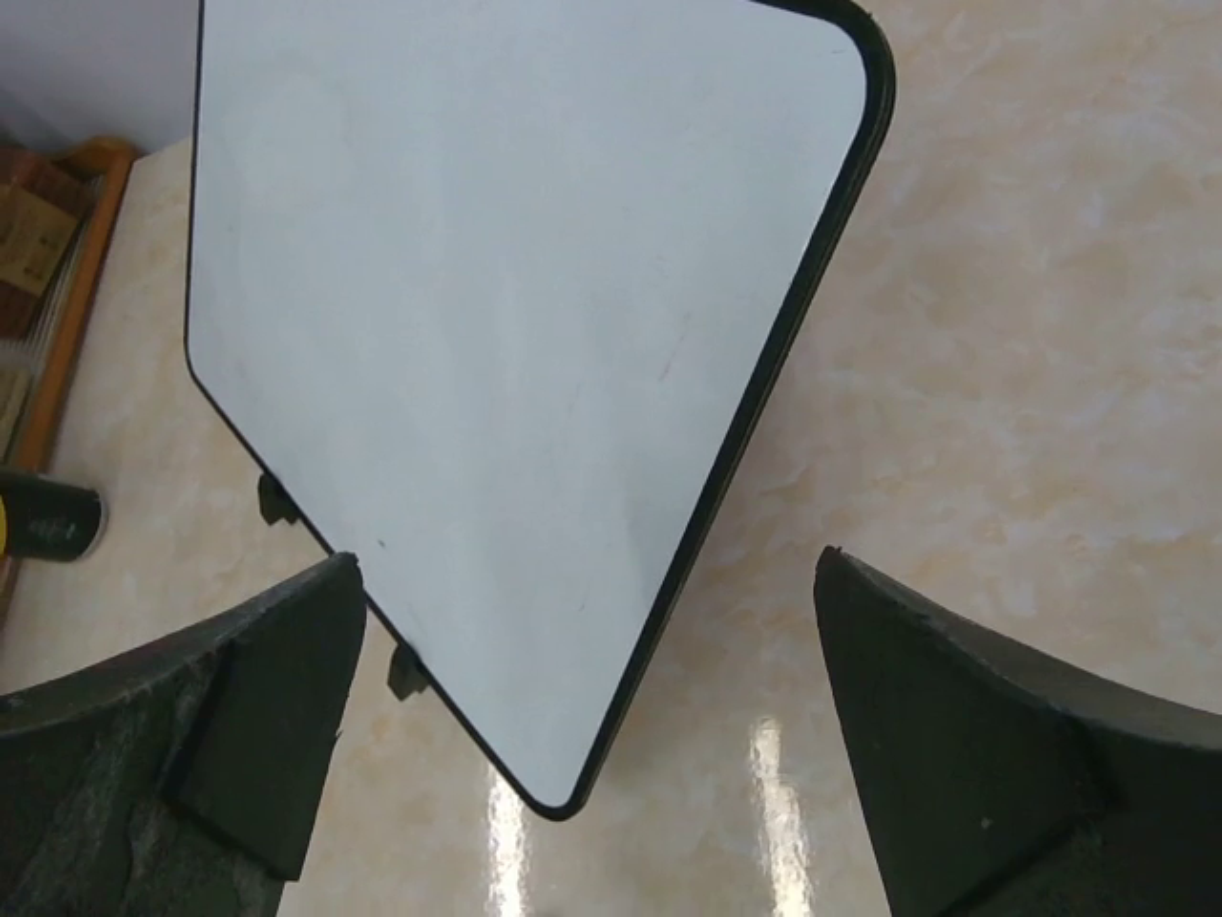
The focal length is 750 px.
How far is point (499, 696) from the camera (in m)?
0.31
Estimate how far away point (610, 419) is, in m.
0.25
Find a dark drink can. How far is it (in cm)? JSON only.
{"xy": [52, 520], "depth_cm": 49.2}
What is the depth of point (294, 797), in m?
0.11
